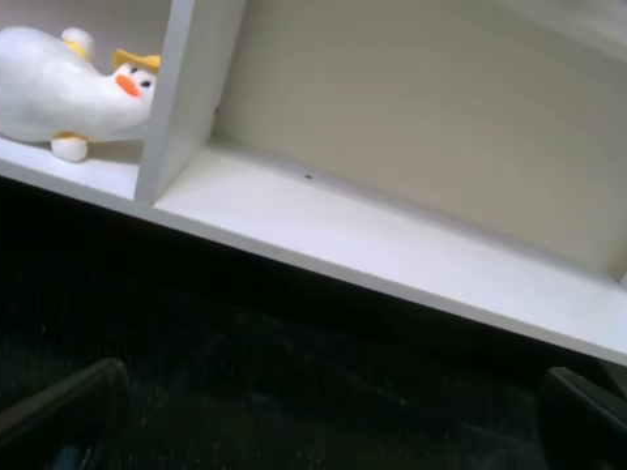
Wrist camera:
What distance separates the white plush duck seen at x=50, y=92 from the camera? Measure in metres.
It's about 0.301 metres away.
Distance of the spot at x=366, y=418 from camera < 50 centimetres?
Yes.
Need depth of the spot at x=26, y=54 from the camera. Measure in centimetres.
The spot at x=26, y=54 sits about 30.0 centimetres away.
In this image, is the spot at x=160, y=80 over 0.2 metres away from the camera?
Yes.
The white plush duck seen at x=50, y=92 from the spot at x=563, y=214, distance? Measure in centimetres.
Roughly 53.4 centimetres.
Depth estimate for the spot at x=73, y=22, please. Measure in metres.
0.419 metres.
